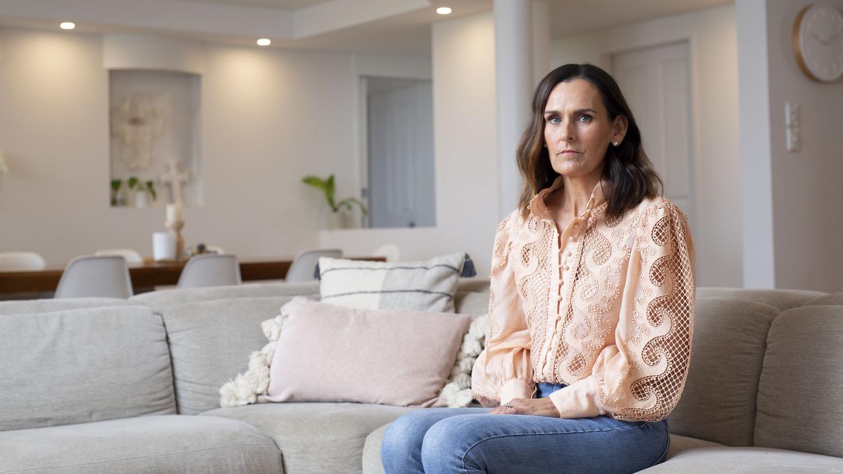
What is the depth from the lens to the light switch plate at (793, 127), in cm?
450.8
